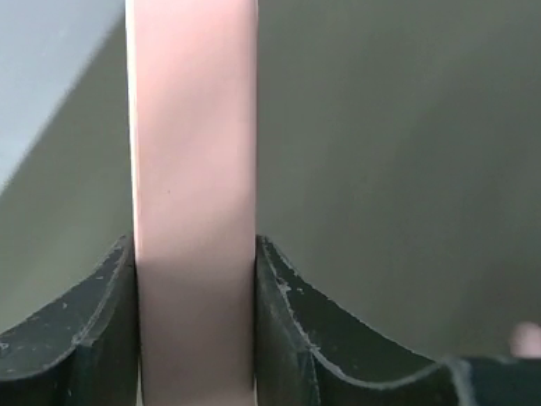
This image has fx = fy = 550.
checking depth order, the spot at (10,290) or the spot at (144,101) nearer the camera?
The spot at (144,101).
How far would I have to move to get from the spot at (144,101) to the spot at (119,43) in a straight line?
Around 32.9cm.
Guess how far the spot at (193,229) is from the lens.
Around 11.1cm.
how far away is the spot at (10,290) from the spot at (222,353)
Around 34.7cm.
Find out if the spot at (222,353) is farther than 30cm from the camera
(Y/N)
N.
